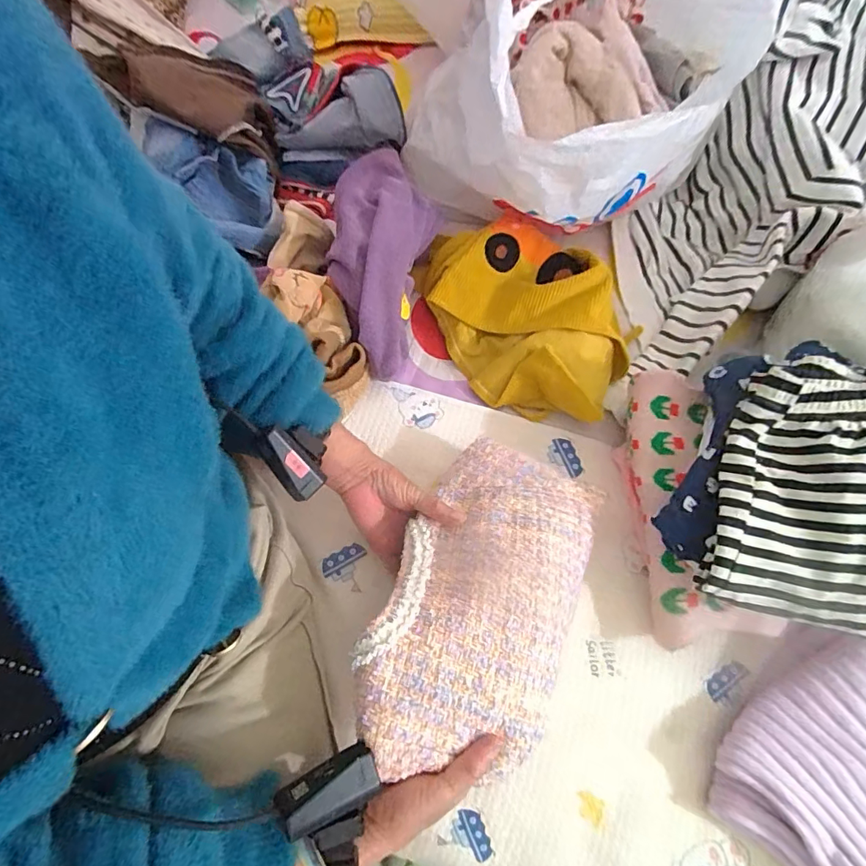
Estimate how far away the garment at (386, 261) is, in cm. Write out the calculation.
Opposite edges: (398, 155), (370, 373)
Actual size ~ 25.0 cm
Size in the image = sqrt((398 - 370)**2 + (373 - 155)**2) = 220 px
Focal length ~ 470 px
Depth = focal length * actual size / size in the image = 470 * 25.0 / 220 = 53.4 cm
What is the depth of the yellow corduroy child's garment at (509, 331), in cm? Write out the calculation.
Opposite edges: (418, 292), (615, 292)
Actual size ~ 23.6 cm
Size in the image = 615 - 418 = 197 px
Depth = focal length * actual size / size in the image = 470 * 23.6 / 197 = 56.3 cm
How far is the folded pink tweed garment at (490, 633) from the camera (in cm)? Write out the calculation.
Opposite edges: (489, 439), (392, 784)
Actual size ~ 31.1 cm
Size in the image = sqrt((489 - 392)**2 + (784 - 439)**2) = 358 px
Depth = focal length * actual size / size in the image = 470 * 31.1 / 358 = 40.8 cm
